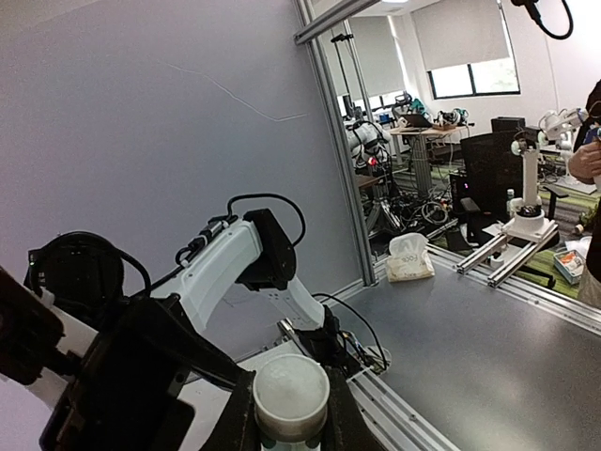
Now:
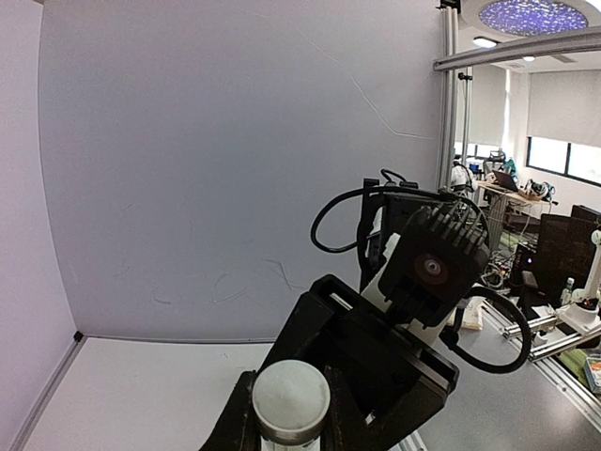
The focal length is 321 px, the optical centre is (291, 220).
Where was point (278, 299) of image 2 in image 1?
[225, 320]
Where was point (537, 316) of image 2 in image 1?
[490, 237]
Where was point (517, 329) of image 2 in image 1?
[470, 260]
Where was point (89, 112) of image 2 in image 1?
out of view
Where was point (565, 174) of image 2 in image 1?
[474, 93]
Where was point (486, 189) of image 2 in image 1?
[402, 134]
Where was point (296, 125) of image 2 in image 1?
[176, 150]
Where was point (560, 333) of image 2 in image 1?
[514, 248]
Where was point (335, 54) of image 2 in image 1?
[192, 65]
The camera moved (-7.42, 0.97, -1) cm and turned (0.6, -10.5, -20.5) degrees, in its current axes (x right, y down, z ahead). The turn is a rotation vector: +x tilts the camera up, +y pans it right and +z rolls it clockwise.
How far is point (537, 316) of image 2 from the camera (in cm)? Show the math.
Same point in image 1: (490, 237)
Lens distortion: too large to triangulate
Depth by eye ~ 139.9 cm
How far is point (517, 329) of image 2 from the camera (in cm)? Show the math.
Same point in image 1: (470, 260)
Lens distortion: too large to triangulate
Depth by eye ~ 76.3 cm
